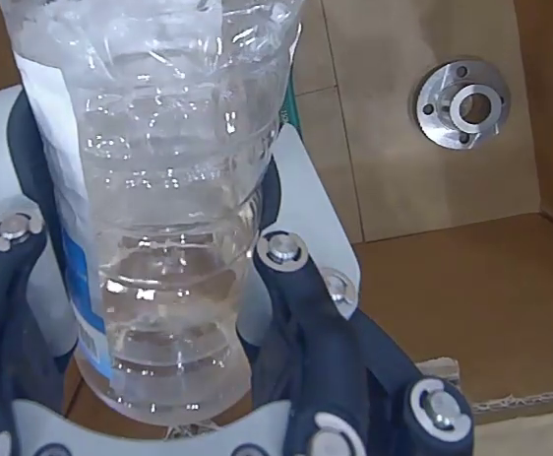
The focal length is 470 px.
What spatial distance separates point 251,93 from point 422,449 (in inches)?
2.49

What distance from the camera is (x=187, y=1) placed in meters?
0.073

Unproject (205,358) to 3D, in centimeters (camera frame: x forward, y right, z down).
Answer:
(13.2, -1.9, 3.4)

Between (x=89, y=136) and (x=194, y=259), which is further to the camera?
(x=194, y=259)

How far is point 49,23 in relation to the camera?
0.071m

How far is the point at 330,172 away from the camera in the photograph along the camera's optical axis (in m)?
0.338

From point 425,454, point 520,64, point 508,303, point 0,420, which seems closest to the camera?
point 0,420

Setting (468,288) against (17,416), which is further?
(468,288)

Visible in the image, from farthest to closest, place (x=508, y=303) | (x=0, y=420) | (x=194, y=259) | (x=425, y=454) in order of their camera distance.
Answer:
(x=508, y=303) → (x=194, y=259) → (x=425, y=454) → (x=0, y=420)

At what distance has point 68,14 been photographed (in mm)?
70

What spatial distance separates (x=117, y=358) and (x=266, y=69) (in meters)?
0.086

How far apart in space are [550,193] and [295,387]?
307 millimetres

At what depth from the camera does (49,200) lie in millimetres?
96

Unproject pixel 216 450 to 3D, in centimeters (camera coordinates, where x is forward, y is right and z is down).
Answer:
(6.5, -0.8, 2.8)

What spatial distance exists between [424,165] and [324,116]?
0.073 meters

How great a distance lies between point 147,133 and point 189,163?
0.011 m

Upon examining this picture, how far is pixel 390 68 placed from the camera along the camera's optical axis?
1.033ft

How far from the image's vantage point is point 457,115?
12.41 inches

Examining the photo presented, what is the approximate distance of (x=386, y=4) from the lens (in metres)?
0.300

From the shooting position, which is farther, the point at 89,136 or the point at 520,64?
the point at 520,64

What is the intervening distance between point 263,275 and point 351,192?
0.256m

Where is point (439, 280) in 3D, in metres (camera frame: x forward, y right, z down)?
(0.298, 0.088, 0.027)

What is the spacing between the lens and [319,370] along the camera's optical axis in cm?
7.9
